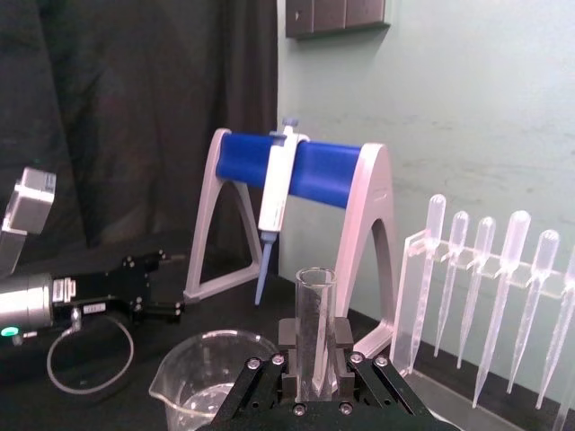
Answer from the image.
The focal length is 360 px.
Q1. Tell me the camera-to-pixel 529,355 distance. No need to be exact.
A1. 68 centimetres or so.

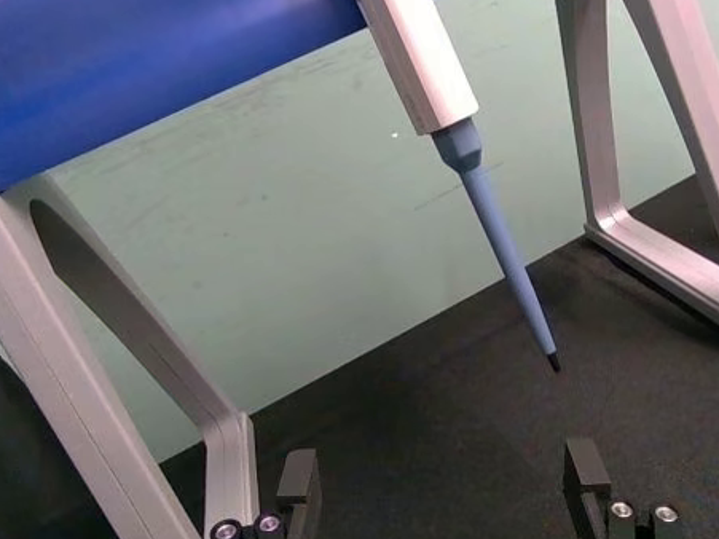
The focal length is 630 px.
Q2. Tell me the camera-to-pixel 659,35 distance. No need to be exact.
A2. 24 centimetres or so.

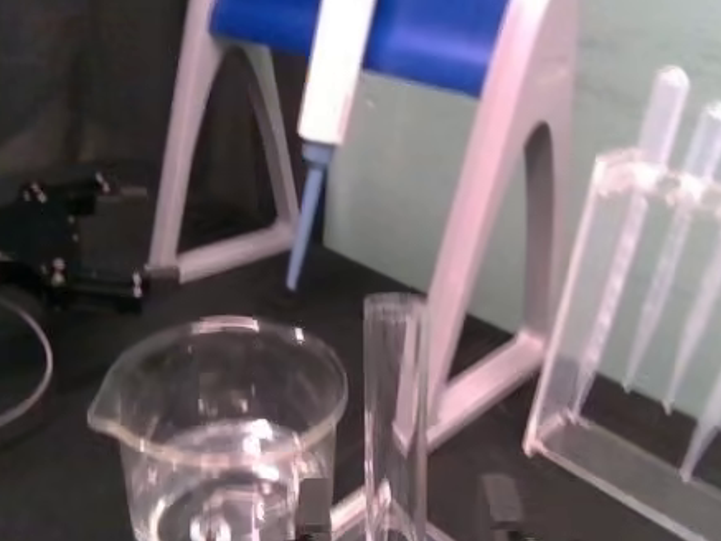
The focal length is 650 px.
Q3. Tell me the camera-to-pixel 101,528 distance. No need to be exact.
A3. 33 centimetres or so.

